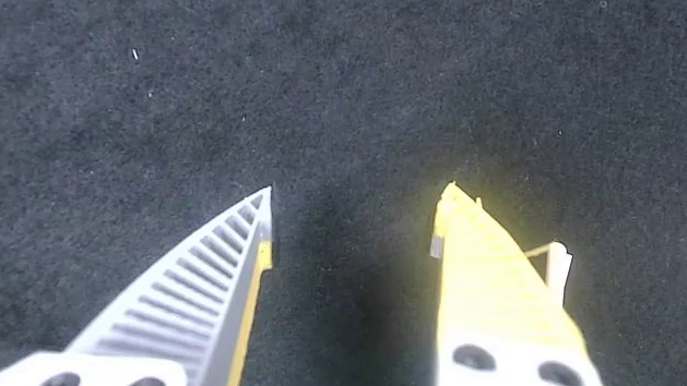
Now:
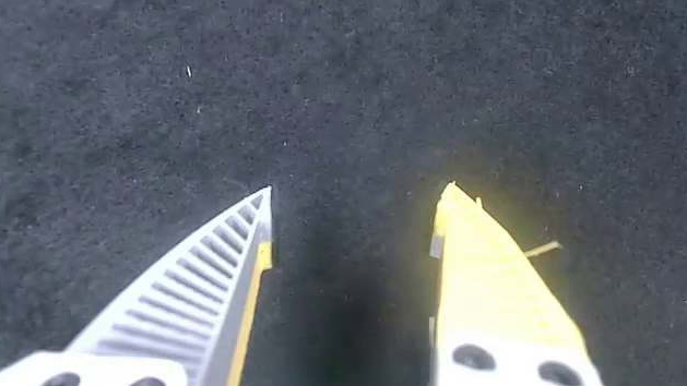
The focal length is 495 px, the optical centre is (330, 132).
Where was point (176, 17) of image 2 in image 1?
[115, 0]
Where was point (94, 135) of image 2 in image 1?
[44, 131]
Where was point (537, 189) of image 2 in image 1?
[511, 138]
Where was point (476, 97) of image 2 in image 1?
[439, 50]
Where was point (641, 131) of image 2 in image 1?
[617, 67]
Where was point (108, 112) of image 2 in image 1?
[56, 106]
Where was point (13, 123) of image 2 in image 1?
out of view
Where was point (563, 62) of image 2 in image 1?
[528, 4]
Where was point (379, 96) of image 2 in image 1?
[337, 60]
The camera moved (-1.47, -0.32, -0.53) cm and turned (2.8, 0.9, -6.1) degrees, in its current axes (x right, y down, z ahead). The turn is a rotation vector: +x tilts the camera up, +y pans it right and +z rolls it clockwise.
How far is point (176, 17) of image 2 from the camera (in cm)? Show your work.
In image 1: (115, 0)
Lens distortion: small
Corrected for the turn = (115, 0) rotated by (-2.8, -0.9, 6.1) degrees = (122, 3)
Parallax in x = 122 - 176 = -54 px
Pixels from centre = 122 - 330 = -208 px
Depth = (focal length * move right - pixels from centre * move ahead) / parallax = (495 * (-1.47) - (-208) * (-0.53)) / (-54) = (-727.65 - 110.24) / (-54) = -837.89 / (-54) = 15.5 cm
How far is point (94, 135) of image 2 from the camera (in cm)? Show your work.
In image 1: (44, 131)
Lens distortion: small
Corrected for the turn = (44, 131) rotated by (-2.8, -0.9, 6.1) degrees = (34, 124)
Parallax in x = 34 - 94 = -60 px
Pixels from centre = 34 - 330 = -296 px
Depth = (focal length * move right - pixels from centre * move ahead) / parallax = (495 * (-1.47) - (-296) * (-0.53)) / (-60) = (-727.65 - 156.88) / (-60) = -884.53 / (-60) = 14.7 cm
